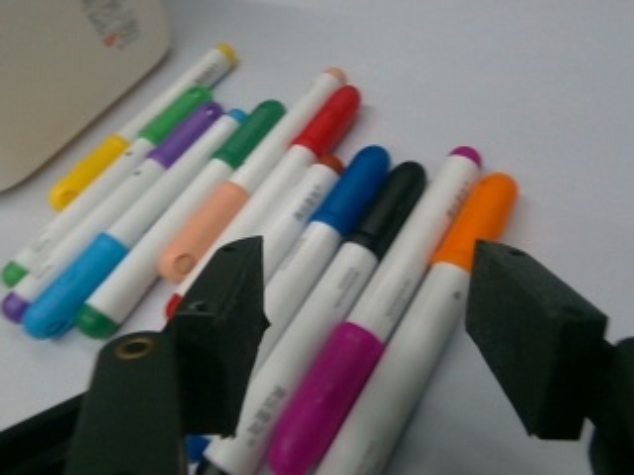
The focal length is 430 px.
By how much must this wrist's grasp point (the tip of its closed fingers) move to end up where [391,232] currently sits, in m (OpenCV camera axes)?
(0.017, -0.008, 0.049)

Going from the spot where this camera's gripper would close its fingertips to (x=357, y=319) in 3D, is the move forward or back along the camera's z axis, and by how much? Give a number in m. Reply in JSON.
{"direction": "forward", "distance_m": 0.027}

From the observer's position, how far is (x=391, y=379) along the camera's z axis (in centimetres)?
13.0

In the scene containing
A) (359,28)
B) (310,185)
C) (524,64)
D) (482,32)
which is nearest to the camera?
(310,185)

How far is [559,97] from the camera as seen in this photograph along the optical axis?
0.20 meters

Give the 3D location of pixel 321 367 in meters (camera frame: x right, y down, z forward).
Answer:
(0.002, 0.040, 0.133)

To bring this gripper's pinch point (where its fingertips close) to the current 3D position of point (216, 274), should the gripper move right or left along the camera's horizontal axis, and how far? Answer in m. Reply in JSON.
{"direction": "left", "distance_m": 0.030}

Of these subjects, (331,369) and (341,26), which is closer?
(331,369)

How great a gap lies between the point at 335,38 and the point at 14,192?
0.21m

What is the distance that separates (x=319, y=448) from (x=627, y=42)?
23.8cm

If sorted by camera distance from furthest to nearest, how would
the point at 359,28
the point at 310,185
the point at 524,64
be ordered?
the point at 359,28 > the point at 524,64 > the point at 310,185

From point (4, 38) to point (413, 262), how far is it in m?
0.21

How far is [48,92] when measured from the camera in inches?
8.90

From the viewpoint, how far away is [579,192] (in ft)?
0.55

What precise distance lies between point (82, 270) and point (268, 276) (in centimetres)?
7.9

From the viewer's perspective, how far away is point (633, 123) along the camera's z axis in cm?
18.1

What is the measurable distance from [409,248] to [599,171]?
8.9 centimetres

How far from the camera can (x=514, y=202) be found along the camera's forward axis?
6.39 inches

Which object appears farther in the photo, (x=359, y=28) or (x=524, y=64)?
(x=359, y=28)

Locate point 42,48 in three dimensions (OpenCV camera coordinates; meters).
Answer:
(-0.137, -0.095, 0.216)

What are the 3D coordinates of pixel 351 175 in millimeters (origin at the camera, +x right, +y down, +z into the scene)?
(14, -26, 177)

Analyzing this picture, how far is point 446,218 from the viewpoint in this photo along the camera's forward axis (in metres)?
0.16

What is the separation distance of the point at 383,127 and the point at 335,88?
3.2cm

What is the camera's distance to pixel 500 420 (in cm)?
12.9

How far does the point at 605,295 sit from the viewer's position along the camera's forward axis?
14.3 cm

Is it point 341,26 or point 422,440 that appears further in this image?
point 341,26

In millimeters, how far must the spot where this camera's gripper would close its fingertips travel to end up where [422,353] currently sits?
43
